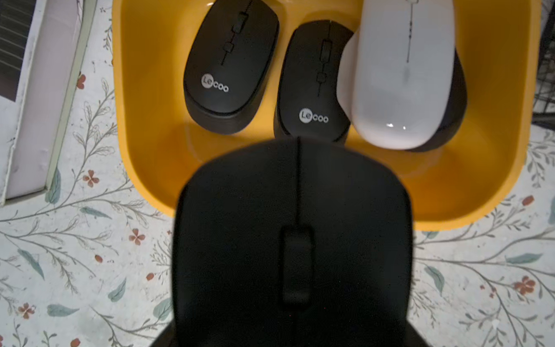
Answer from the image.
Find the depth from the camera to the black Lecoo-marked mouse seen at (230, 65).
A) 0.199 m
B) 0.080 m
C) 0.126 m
A

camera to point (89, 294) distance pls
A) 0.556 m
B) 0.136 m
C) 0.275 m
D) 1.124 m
C

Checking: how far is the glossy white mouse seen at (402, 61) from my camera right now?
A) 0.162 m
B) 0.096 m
A

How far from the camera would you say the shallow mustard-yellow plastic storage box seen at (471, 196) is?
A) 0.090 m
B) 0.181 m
B

